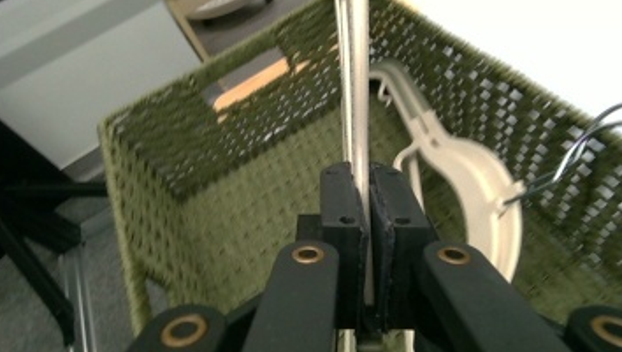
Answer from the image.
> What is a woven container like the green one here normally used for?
It is normally used for storing or carrying things.
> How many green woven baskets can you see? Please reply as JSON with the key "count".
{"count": 1}
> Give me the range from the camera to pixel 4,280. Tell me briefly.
The camera sees pixel 4,280 at a depth of 1286 mm.
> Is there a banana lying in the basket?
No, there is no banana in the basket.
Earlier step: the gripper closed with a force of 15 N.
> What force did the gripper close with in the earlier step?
15 N
